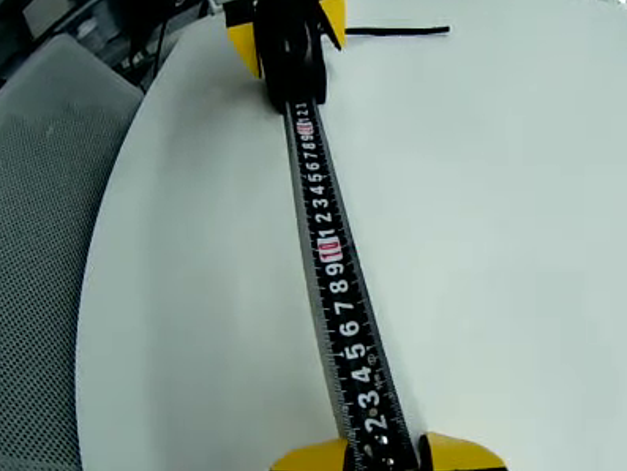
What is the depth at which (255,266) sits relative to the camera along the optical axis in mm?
178

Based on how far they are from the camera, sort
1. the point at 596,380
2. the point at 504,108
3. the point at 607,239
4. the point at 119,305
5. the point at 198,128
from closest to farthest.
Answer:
the point at 596,380 → the point at 607,239 → the point at 119,305 → the point at 504,108 → the point at 198,128

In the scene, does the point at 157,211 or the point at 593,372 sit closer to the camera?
the point at 593,372

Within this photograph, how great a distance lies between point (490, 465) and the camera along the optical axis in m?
0.07

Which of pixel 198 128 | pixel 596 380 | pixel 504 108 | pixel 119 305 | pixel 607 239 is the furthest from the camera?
pixel 198 128

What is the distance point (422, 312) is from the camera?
144 millimetres

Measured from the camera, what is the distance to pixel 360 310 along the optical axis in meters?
0.14

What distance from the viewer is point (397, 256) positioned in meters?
0.16

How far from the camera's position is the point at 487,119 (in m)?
0.21

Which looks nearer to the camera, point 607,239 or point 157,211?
point 607,239

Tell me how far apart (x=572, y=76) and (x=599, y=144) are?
113 mm

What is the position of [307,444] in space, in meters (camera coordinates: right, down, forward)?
(-0.007, 0.088, 0.123)

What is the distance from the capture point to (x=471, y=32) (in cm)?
29.8

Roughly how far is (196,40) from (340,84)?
0.33m

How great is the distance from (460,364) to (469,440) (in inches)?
1.36

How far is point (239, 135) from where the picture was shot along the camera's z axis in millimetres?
248

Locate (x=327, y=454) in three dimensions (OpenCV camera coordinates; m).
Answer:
(0.001, 0.063, 0.083)

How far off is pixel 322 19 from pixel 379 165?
5.38 inches

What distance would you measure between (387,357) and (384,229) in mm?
67

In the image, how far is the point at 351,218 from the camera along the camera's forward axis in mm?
181

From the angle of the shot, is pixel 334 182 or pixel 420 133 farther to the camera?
pixel 420 133

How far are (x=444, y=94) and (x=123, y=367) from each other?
11.36 inches

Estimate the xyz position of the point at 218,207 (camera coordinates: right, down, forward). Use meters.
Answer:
(-0.061, -0.019, 0.208)
